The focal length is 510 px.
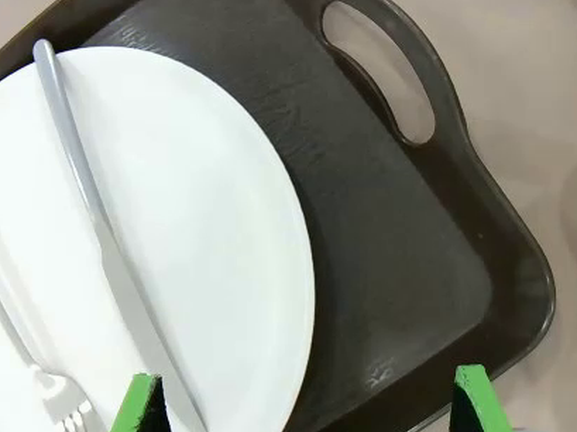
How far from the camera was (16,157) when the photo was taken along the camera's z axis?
25.3cm

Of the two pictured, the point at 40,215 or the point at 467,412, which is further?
the point at 40,215

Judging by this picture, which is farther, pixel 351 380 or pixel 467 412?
pixel 351 380

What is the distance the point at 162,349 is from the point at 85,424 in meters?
0.061

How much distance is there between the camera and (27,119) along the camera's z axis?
0.255 meters

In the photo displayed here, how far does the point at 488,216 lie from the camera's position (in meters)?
0.215

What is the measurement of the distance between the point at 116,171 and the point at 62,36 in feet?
0.324

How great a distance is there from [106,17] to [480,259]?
0.798 feet

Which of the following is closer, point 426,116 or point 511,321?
point 511,321

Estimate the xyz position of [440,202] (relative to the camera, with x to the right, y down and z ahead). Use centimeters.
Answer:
(7.2, -0.7, 23.4)

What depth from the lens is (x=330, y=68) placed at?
25.4 cm

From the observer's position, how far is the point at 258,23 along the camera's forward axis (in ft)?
0.865

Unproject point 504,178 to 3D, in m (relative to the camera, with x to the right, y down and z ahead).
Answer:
(0.105, -0.019, 0.235)

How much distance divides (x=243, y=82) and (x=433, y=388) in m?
0.176

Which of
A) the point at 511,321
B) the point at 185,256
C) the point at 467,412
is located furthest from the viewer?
the point at 185,256

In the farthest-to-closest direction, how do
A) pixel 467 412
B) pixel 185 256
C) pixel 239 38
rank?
pixel 239 38
pixel 185 256
pixel 467 412

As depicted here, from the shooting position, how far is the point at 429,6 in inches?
10.00

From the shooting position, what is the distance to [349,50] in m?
0.256

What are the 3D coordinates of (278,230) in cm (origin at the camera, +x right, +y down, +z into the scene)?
(-0.4, 0.6, 22.3)

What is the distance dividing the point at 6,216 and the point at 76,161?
0.054 meters

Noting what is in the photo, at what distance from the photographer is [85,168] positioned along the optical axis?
24.3 cm

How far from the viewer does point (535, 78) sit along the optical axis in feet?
0.788

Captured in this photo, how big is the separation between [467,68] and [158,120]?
15.7cm
